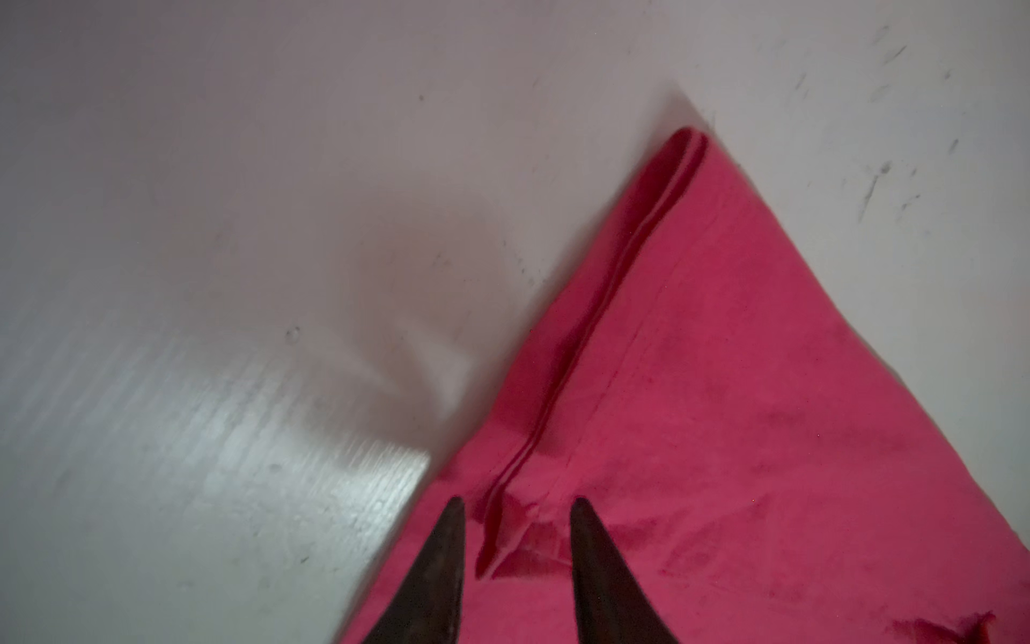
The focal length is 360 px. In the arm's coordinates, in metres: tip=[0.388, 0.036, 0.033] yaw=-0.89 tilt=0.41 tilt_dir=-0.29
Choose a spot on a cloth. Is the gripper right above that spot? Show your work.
Cloth: at (699, 401)
Spot straight below the gripper: (494, 482)
Offset right in the picture: about 0.074 m
Offset up in the picture: about 0.015 m
Picture right, in the arm's axes = (cos(yaw), sin(yaw)) = (cos(-0.89), sin(-0.89)) = (0.629, -0.777)
Picture up, in the arm's axes = (-sin(yaw), cos(yaw)) = (0.777, 0.629)
Move = offset right * picture right + offset up * picture up = 0.074 * (0.629, -0.777) + 0.015 * (0.777, 0.629) = (0.058, -0.048) m
Goal = tip + move = (0.388, 0.036) + (0.058, -0.048) = (0.446, -0.012) m
Length of the move = sqrt(0.058^2 + (-0.048)^2) = 0.075 m
Lined up (within 0.02 m)? 0.075 >= 0.02, so no
